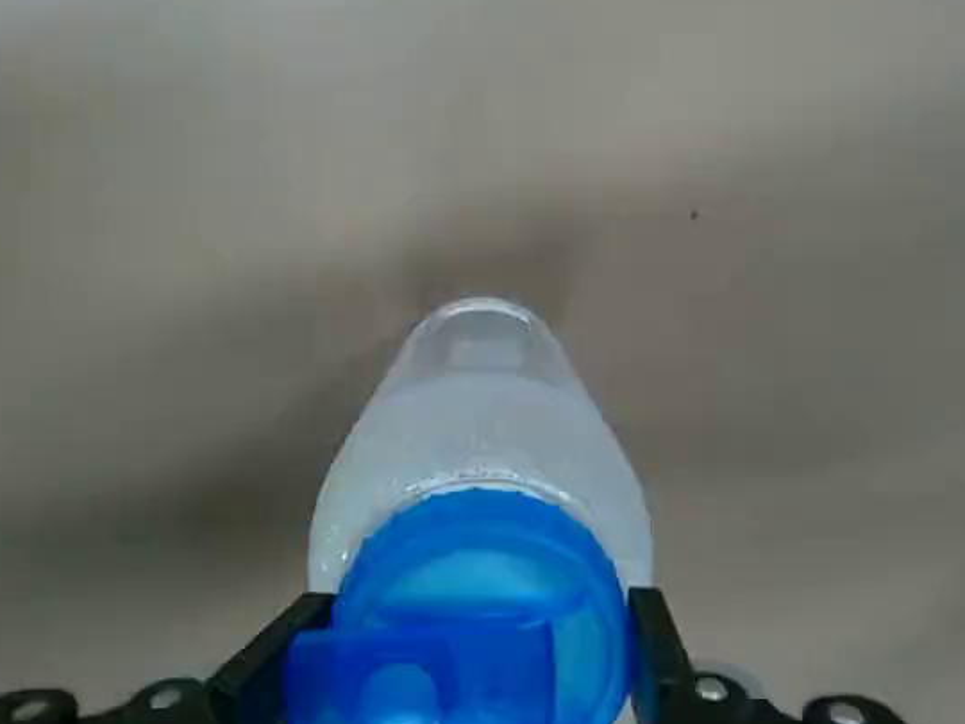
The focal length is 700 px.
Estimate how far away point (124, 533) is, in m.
0.437
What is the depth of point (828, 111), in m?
0.348
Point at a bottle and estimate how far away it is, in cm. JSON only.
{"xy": [483, 530], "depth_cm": 13.6}
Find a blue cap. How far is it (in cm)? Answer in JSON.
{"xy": [467, 667], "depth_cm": 13.0}
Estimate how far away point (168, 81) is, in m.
0.339
